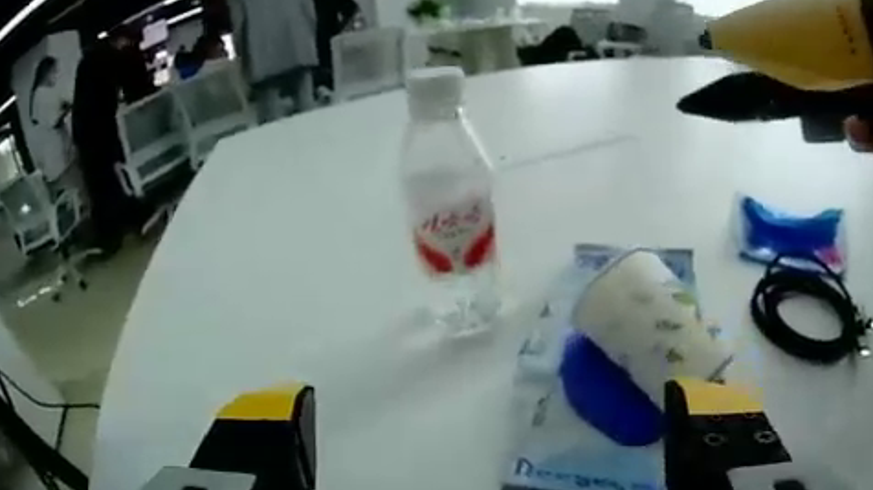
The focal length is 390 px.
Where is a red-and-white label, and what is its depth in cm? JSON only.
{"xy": [453, 239], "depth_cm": 22.0}
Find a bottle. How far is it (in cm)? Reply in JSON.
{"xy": [446, 169], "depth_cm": 20.5}
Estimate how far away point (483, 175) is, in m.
0.217
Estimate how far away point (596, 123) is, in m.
0.626
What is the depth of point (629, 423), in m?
0.187
